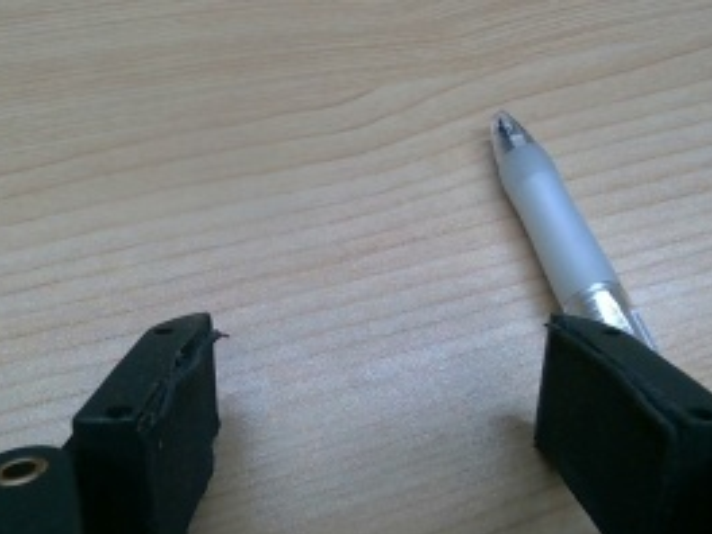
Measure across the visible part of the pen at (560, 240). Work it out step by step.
Real span ≈ 1.1 cm
Edge pixels: (537, 254), (586, 226)
Span in pixels = √((586 − 537)² + (254 − 226)²) = 56 px
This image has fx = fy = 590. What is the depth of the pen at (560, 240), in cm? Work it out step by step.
Distance from the camera = focal length × real span ÷ span in pixels = 590 × 1.1 ÷ 56 = 11.6 cm
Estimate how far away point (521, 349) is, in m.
0.115
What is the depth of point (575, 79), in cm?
15.6
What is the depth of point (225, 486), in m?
0.102
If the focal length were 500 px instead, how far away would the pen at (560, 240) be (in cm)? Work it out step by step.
Distance from the camera = focal length × real span ÷ span in pixels = 500 × 1.1 ÷ 56 = 9.8 cm
